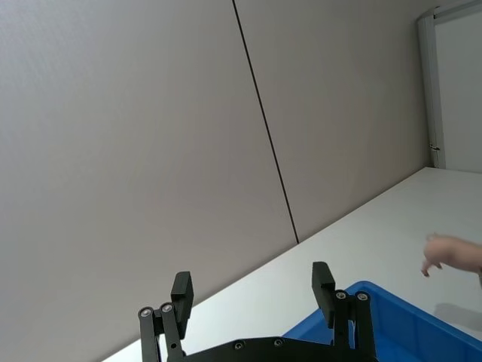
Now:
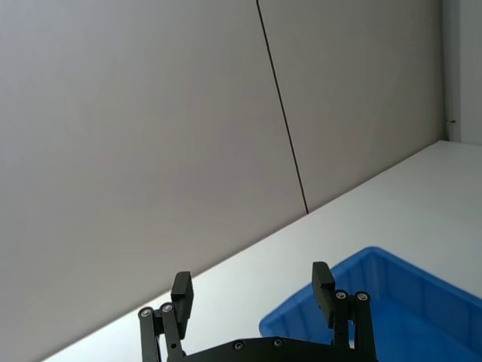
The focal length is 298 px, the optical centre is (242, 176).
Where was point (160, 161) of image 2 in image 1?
[149, 194]
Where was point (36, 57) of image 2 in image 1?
[24, 93]
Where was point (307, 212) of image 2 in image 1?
[298, 242]
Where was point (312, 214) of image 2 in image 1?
[303, 243]
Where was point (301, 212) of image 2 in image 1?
[292, 242]
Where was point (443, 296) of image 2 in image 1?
[438, 334]
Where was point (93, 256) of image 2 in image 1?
[77, 293]
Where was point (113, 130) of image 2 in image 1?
[101, 164]
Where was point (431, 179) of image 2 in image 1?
[419, 206]
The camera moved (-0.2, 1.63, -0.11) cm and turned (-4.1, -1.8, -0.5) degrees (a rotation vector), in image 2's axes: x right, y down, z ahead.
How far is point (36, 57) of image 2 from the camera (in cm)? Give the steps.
In image 1: (24, 93)
Lens distortion: small
Without the rotation = (24, 93) rotated by (4.1, 1.8, 0.5) degrees = (34, 70)
Shift in y = 70 - 57 = 13 px
Pixels from centre = 70 - 176 = -106 px
Depth = (focal length × move down - pixels from centre × move ahead) / shift = (298 × 1.63 - (-106) × (-0.11)) / 13 = (485.74 - 11.66) / 13 = 474.08 / 13 = 36.5 cm
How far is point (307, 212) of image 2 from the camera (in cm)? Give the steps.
In image 1: (298, 242)
Lens distortion: small
Without the rotation = (298, 242) rotated by (4.1, 1.8, 0.5) degrees = (306, 221)
Shift in y = 221 - 212 = 9 px, too small to triangulate
Depth ≈ 61.1 cm
